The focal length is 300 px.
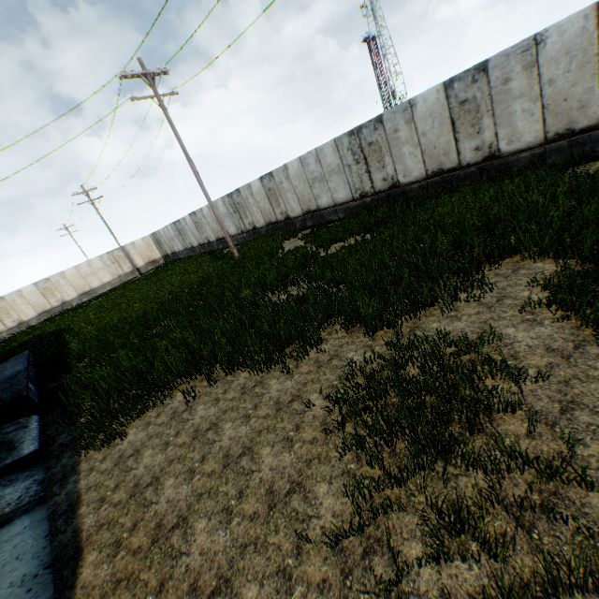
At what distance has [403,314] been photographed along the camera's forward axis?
5.36 metres

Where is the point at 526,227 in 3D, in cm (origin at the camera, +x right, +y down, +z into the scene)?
(452, -143, 596)

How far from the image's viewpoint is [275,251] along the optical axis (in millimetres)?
13992

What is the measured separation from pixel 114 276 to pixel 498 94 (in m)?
36.0

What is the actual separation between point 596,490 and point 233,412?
4.20 metres

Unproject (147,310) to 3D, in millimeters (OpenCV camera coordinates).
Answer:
(-6907, 489, 13602)

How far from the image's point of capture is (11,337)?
27203mm

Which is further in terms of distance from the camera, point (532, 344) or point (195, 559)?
point (532, 344)

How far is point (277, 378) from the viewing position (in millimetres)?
5195

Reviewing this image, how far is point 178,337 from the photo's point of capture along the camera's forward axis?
7.66 metres

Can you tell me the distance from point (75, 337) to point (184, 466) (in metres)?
13.2

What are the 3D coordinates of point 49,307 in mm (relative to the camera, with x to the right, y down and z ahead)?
(-24673, 784, 29516)

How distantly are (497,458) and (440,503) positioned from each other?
0.67 meters

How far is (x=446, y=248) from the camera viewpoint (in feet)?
22.0

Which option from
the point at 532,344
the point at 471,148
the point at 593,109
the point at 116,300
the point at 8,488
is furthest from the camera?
the point at 116,300

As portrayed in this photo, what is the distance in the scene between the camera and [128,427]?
5.69 metres

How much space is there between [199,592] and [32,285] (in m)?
36.1

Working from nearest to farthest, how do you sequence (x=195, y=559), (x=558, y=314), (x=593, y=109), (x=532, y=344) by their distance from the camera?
1. (x=195, y=559)
2. (x=532, y=344)
3. (x=558, y=314)
4. (x=593, y=109)

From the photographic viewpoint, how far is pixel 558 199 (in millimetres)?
6352

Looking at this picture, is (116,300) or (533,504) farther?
(116,300)

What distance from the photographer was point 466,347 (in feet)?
12.7

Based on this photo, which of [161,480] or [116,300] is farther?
[116,300]

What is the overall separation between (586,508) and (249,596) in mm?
2700
